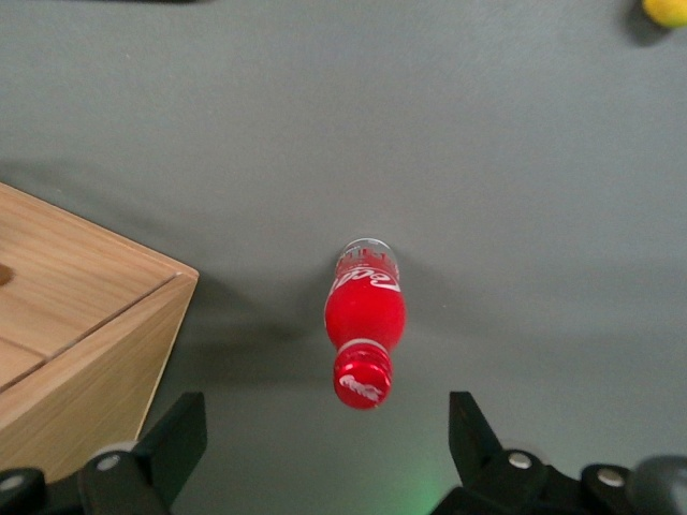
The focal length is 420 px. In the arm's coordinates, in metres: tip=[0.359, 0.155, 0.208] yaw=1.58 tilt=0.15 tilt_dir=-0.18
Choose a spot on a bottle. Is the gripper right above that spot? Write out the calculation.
Bottle: pixel (365, 317)
Spot straight below the gripper: (337, 304)
Gap right in the picture ≈ 0.017 m
Gap up in the picture ≈ -0.002 m
Picture right, in the arm's axes = (cos(yaw), sin(yaw)) = (cos(1.58), sin(1.58)) = (-0.009, 1.000)
Picture up, in the arm's axes = (-sin(yaw), cos(yaw)) = (-1.000, -0.009)
Move = gap right * picture right + gap up * picture up = 0.017 * (-0.009, 1.000) + (-0.002) * (-1.000, -0.009) = (0.002, 0.017) m
New position = tip + move = (0.359, 0.155) + (0.002, 0.017) = (0.361, 0.172) m
Length of the move = sqrt(0.002^2 + 0.017^2) = 0.017 m
Lined up (within 0.02 m)? 0.017 < 0.02, so yes
